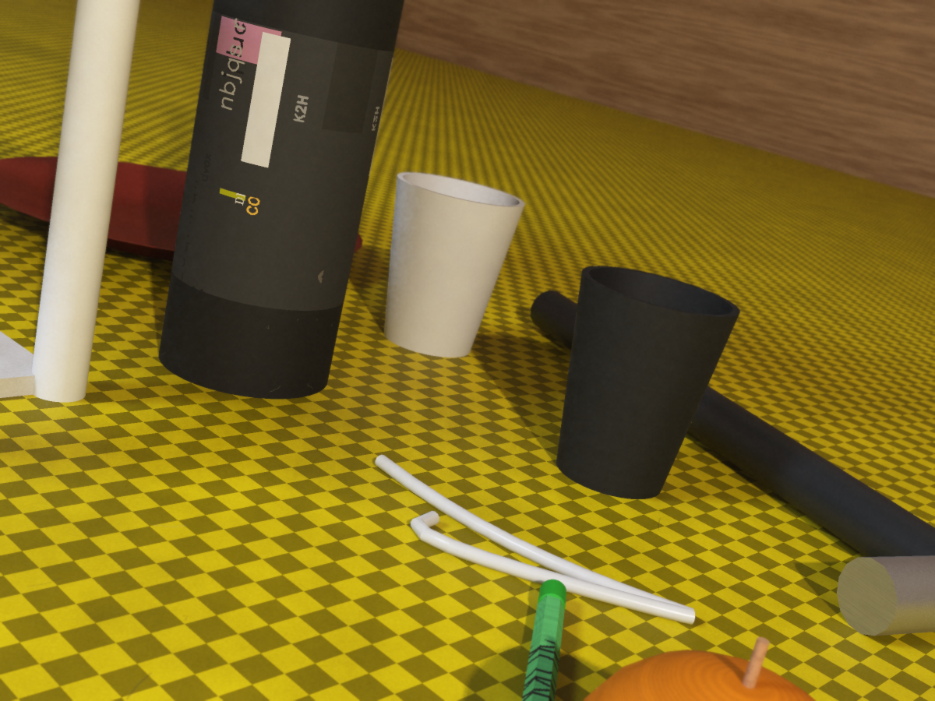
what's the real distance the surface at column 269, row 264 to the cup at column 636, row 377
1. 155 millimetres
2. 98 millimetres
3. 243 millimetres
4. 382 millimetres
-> 1.
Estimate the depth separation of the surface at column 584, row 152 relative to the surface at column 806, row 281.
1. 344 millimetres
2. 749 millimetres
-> 2.
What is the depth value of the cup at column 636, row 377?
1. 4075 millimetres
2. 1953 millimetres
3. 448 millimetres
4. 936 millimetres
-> 3.
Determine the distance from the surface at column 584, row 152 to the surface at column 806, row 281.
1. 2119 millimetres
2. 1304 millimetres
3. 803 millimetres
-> 3.
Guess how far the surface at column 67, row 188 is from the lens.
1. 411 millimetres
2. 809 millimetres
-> 1.
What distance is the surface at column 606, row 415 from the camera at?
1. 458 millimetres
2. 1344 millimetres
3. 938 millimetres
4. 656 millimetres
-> 1.
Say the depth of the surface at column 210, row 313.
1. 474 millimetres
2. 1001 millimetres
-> 1.
